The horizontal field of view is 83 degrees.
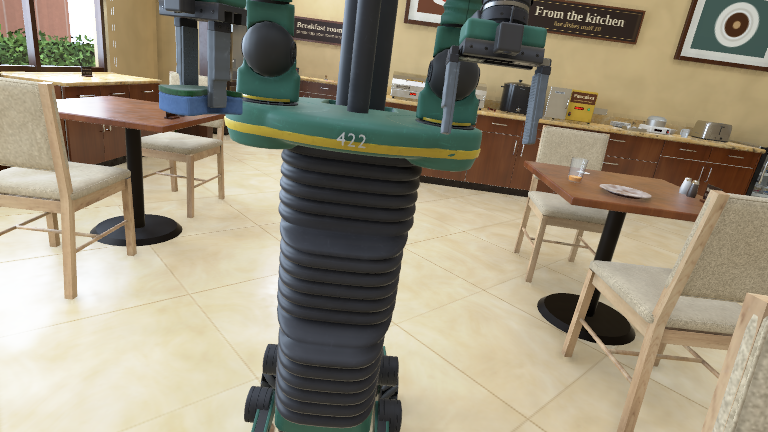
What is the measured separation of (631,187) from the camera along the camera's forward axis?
2.145 meters

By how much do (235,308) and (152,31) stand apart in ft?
14.285

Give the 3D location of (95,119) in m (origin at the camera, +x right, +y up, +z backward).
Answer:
(-1.381, 0.462, -2.097)

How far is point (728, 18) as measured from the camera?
4663 mm

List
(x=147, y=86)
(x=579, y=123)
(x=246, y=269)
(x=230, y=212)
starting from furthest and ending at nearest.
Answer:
(x=579, y=123)
(x=147, y=86)
(x=230, y=212)
(x=246, y=269)

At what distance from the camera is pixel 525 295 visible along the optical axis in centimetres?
254.3

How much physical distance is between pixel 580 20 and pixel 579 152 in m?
2.643

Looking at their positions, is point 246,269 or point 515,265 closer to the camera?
point 246,269

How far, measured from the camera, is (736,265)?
4.431 ft

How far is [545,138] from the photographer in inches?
114.33

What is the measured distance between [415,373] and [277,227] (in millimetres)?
1655

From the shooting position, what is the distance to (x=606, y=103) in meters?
5.018

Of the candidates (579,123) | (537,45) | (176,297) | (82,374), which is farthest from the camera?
(579,123)

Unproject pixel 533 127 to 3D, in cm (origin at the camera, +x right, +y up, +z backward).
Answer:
(21.1, 12.5, -61.9)

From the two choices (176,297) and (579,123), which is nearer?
(176,297)

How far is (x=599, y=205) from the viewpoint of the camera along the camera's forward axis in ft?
5.829

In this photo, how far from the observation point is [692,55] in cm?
479.3

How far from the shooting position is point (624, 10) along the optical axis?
4.688 meters

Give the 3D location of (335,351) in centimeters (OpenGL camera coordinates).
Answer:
(-10.7, -29.8, -96.4)

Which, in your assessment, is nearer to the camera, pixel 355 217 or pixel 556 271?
pixel 355 217

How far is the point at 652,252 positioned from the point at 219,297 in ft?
10.972

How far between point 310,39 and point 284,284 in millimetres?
6745

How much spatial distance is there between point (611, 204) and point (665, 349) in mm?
944
